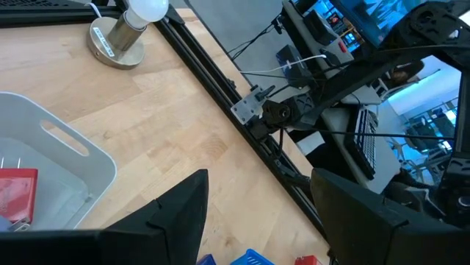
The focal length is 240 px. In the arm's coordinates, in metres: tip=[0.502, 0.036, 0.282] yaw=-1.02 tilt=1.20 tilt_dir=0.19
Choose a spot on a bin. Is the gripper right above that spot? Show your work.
Bin: at (66, 159)
Spot straight below the gripper: below the image
Offset right in the image ≈ -0.066 m
Offset up in the image ≈ 0.105 m
Image right, in the arm's axes = (cos(yaw), sin(yaw)) = (cos(-1.02), sin(-1.02)) = (0.523, -0.852)
Image up, in the arm's axes = (-sin(yaw), cos(yaw)) = (0.852, 0.523)
Move = offset right × image right + offset up × image up = -0.066 × (0.523, -0.852) + 0.105 × (0.852, 0.523) = (0.055, 0.111) m
Target = tip + move = (0.502, 0.036) + (0.055, 0.111) = (0.557, 0.147) m
Length of the move = √(0.055² + 0.111²) = 0.124 m
Lined up (within 0.02 m)? 0.124 ≥ 0.02, so no
